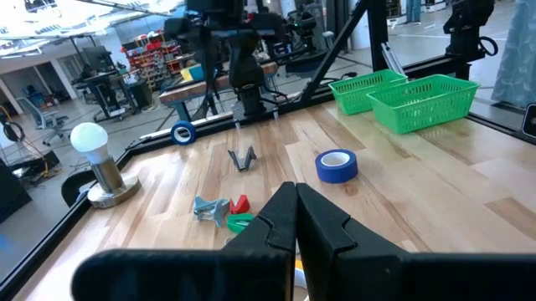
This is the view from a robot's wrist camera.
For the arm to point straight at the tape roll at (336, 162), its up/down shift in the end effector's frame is 4.0 in down.
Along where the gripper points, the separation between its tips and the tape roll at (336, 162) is 11.6 in.
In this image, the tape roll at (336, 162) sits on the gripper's right.
